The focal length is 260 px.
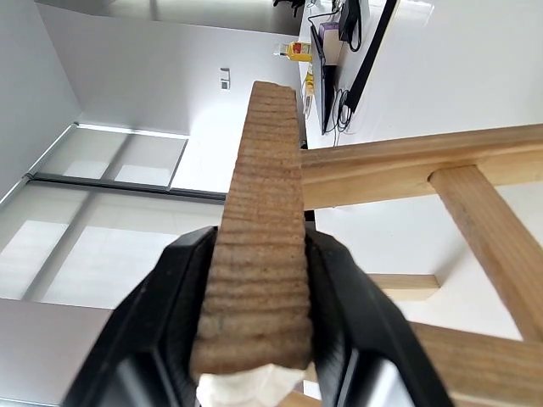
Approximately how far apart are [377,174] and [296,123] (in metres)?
0.049

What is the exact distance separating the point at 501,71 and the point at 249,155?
27.9 cm

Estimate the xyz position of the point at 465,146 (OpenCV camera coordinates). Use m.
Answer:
(0.105, -0.038, 0.136)

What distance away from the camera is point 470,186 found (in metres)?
0.132

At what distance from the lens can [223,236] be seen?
0.265 feet

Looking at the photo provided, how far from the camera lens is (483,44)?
0.257 m

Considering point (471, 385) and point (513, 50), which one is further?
point (513, 50)

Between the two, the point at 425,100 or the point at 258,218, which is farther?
the point at 425,100

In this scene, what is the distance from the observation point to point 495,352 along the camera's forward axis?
0.084m

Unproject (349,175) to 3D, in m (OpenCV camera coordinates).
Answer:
(0.042, -0.021, 0.128)

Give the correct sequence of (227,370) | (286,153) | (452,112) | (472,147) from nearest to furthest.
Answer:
(227,370) → (286,153) → (472,147) → (452,112)

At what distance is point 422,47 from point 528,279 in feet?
1.274

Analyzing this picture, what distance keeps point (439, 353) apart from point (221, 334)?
2.74 inches

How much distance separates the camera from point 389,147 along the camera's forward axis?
13.2 cm

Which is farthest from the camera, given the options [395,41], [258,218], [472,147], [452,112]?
[395,41]

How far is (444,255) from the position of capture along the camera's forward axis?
0.940 ft

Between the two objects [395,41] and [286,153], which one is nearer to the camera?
[286,153]

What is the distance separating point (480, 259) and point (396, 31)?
48.8 cm

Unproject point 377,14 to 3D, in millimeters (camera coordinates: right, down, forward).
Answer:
(227, -412, 520)

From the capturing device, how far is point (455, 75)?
0.967 ft

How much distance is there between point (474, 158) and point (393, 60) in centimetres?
41.0

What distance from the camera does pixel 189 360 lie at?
0.062 metres

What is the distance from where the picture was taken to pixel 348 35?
26.73 inches
